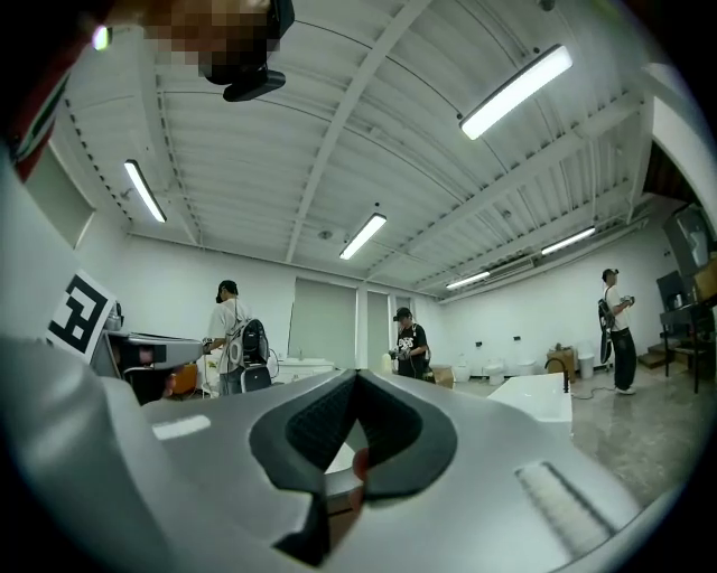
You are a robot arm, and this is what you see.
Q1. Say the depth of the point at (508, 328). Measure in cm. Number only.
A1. 323.4

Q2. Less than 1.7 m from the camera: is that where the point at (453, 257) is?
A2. no

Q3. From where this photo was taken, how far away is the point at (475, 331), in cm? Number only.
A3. 397.0

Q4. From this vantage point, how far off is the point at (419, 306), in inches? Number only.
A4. 184.4

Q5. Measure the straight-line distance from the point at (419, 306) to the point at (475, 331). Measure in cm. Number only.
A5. 171.5

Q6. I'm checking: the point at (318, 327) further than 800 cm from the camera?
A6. no

